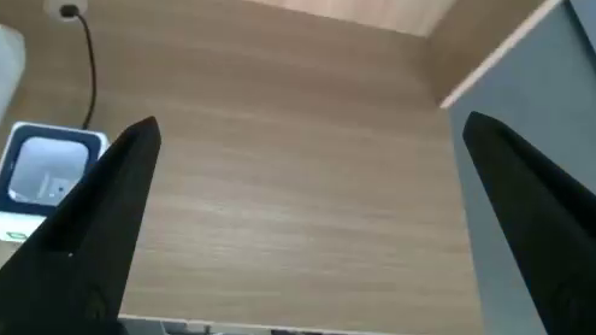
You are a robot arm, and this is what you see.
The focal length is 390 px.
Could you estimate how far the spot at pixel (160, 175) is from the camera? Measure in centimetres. Around 46.7cm
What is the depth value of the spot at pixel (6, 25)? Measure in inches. Around 18.8in
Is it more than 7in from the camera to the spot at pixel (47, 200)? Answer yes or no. Yes
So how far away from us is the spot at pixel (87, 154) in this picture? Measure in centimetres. Around 41.6cm
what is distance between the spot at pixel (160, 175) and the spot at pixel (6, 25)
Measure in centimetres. Around 28.6cm
